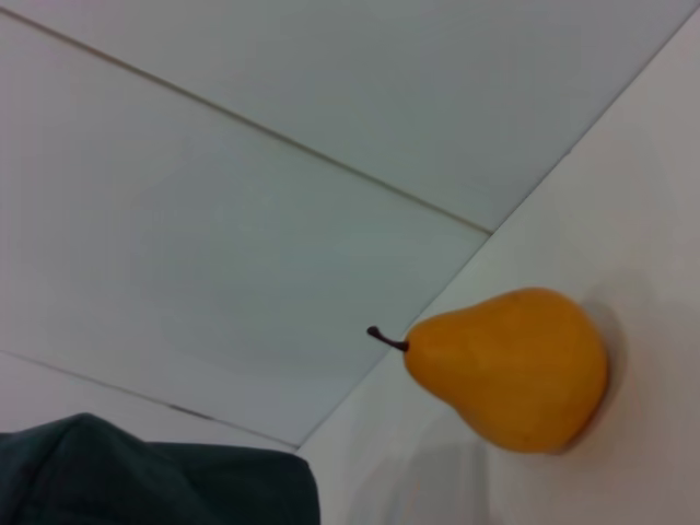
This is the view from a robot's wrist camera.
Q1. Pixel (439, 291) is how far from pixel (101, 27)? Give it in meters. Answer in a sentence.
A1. The straight-line distance between pixel (101, 27) and pixel (439, 291) is 0.282 m.

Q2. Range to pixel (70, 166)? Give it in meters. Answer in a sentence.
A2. Looking through the camera, pixel (70, 166) is about 0.430 m away.

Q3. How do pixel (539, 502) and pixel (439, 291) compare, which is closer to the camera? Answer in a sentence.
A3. Of pixel (539, 502) and pixel (439, 291), the camera is closer to pixel (539, 502).

